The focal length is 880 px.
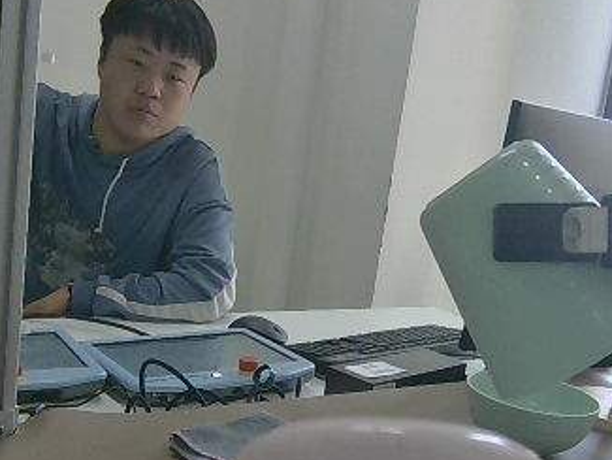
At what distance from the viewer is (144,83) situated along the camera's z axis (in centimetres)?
155.9

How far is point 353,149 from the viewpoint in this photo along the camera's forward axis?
2.58 m

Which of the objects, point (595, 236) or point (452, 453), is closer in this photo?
point (452, 453)

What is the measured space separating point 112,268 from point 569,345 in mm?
1432

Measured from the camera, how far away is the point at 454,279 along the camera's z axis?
0.31 metres

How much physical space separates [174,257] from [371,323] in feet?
1.40

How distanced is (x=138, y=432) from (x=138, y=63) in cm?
91.4

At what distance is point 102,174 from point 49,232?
0.15 m

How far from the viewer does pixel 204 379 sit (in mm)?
1173

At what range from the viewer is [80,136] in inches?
65.35

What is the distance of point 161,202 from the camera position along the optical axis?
165.0 cm

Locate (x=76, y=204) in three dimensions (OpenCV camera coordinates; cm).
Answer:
(-42.6, -4.6, 164.1)

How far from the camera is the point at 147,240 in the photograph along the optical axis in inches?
65.11

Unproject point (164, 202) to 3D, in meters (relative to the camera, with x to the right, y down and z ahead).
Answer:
(-0.264, -0.050, 1.652)

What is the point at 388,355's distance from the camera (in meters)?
1.39

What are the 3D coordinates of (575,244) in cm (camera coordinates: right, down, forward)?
(8.7, 0.5, 28.2)

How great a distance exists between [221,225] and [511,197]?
4.507ft

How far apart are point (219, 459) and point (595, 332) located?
19.27 inches

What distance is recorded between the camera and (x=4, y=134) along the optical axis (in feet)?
2.23
